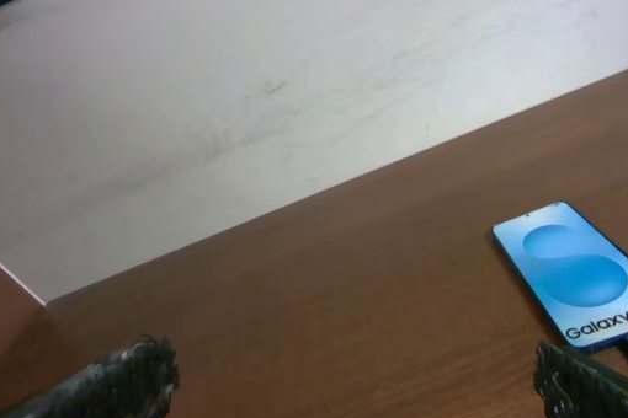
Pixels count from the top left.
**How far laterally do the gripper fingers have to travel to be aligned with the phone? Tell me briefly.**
16.7 centimeters right, more or less.

